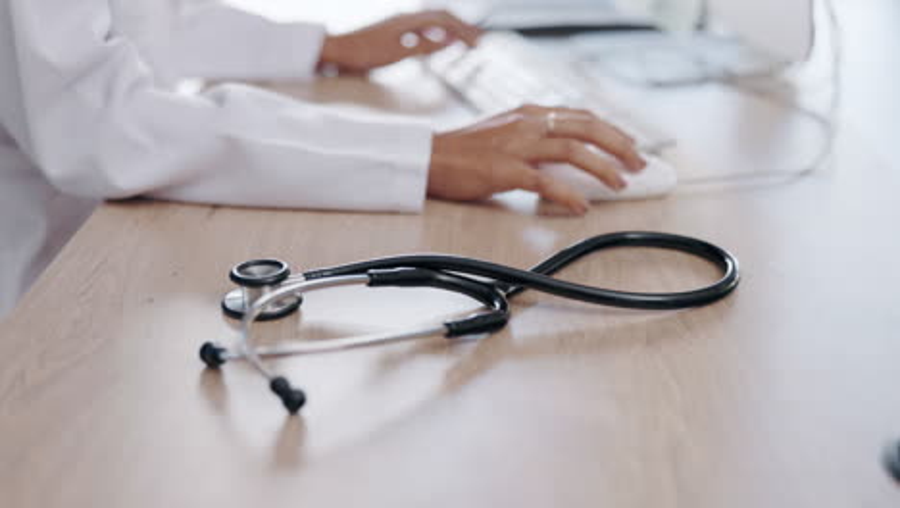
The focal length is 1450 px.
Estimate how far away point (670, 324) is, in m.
0.867
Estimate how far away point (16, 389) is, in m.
0.784
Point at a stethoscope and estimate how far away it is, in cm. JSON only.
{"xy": [439, 274], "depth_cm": 86.5}
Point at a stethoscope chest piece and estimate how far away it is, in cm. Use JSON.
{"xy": [258, 287], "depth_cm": 83.9}
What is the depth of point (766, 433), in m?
0.770
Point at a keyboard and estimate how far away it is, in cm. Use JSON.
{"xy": [531, 83], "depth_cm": 125.5}
